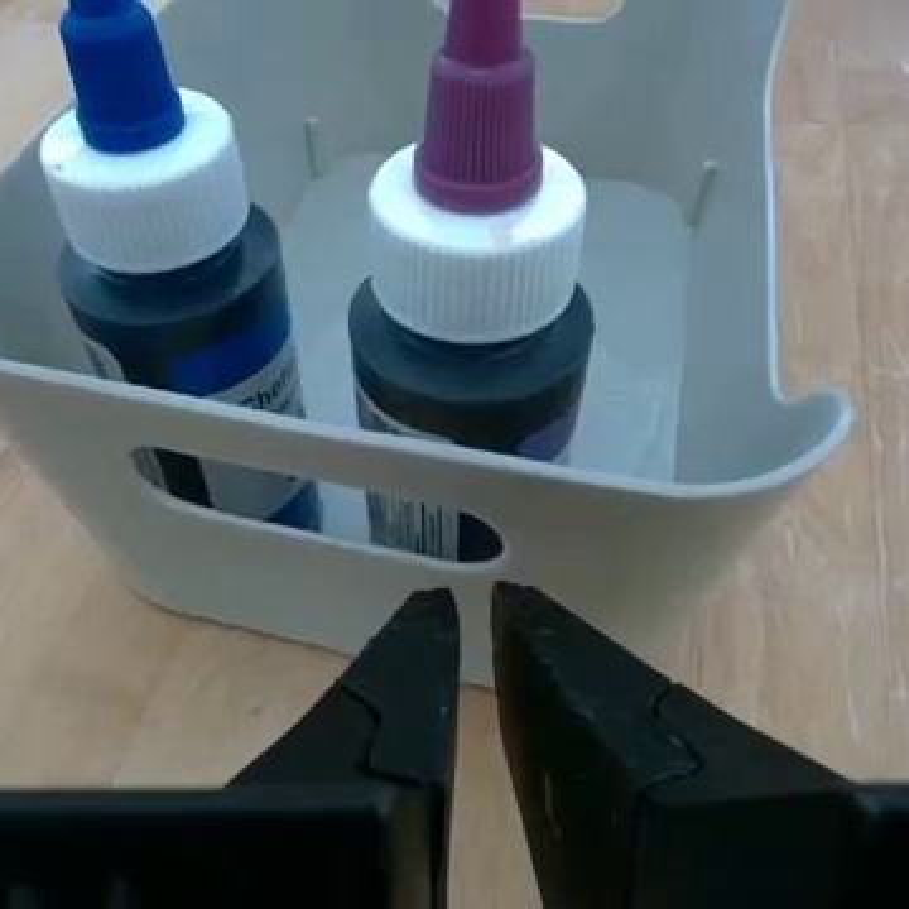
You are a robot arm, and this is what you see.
> If a visual-servo error is the blue-tipped bottle at (162, 253)'s pixel position minus the purple-tipped bottle at (475, 279)'s, does the x part of that error point left or right?
1: left
2: right
1
> In the unaltered camera image, is the blue-tipped bottle at (162, 253) to the left or right of the gripper?
1: right
2: left
2
